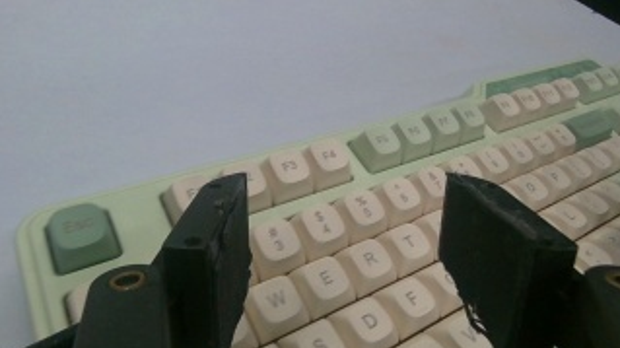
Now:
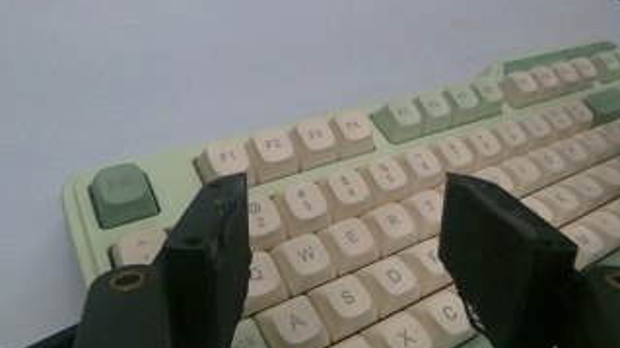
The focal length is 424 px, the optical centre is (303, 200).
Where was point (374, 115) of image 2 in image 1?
[352, 142]
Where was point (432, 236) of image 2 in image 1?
[415, 271]
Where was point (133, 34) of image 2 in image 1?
[105, 52]
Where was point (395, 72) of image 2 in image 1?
[377, 91]
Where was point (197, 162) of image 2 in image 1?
[163, 197]
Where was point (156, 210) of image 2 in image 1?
[118, 252]
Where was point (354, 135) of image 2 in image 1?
[331, 165]
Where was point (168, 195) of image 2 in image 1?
[131, 234]
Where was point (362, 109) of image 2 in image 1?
[339, 137]
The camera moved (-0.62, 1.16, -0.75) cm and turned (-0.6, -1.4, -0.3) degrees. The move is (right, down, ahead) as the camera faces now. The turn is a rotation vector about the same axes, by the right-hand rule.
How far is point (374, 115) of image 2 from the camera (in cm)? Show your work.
Same point in image 1: (352, 142)
Lens distortion: small
Without the rotation = (352, 142) rotated by (0.6, 1.4, 0.3) degrees = (363, 138)
Parallax in y = 138 − 115 = 23 px
Pixels from centre = 138 − 200 = -62 px
Depth = (focal length × move down − pixels from centre × move ahead) ÷ parallax = (424 × 1.16 − (-62) × (-0.75)) ÷ 23 = (491.84 − 46.5) ÷ 23 = 445.34 ÷ 23 = 19.4 cm
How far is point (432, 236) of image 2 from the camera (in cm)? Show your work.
Same point in image 1: (415, 271)
Lens distortion: small
Without the rotation = (415, 271) rotated by (0.6, 1.4, 0.3) degrees = (426, 268)
Parallax in y = 268 − 236 = 32 px
Pixels from centre = 268 − 200 = 68 px
Depth = (focal length × move down − pixels from centre × move ahead) ÷ parallax = (424 × 1.16 − 68 × (-0.75)) ÷ 32 = (491.84 − (-51)) ÷ 32 = 542.84 ÷ 32 = 17.0 cm
